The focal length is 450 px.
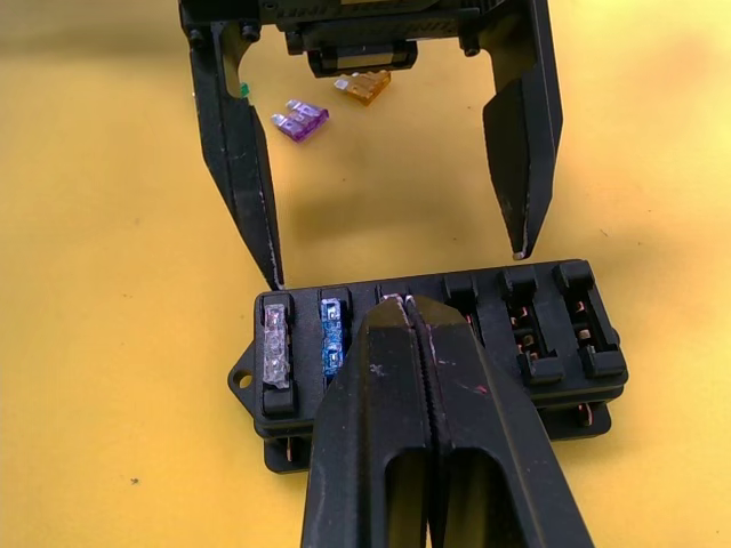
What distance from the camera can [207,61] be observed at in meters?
0.120

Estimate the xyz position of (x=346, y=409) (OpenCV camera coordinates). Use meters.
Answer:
(-0.003, 0.020, 0.064)

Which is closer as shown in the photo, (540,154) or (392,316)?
(392,316)

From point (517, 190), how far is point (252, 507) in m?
0.115

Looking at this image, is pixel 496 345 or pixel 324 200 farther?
pixel 324 200

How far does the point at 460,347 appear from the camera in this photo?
72mm

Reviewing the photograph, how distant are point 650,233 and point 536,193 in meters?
0.056

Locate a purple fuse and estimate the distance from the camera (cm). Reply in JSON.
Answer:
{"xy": [298, 120], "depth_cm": 17.8}

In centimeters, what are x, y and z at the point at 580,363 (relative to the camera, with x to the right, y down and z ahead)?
(5.3, 2.3, 10.8)

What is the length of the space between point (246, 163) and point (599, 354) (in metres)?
0.102

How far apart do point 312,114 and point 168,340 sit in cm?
10.2

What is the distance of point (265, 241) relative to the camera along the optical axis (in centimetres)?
12.3

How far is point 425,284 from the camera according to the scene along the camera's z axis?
0.120m

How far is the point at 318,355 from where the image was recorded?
11.2 centimetres

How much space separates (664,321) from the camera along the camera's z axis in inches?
5.35

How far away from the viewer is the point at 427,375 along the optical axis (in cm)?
6.7

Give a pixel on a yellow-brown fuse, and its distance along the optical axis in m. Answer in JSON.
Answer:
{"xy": [362, 86], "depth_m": 0.185}

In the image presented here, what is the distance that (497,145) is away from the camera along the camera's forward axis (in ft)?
0.448
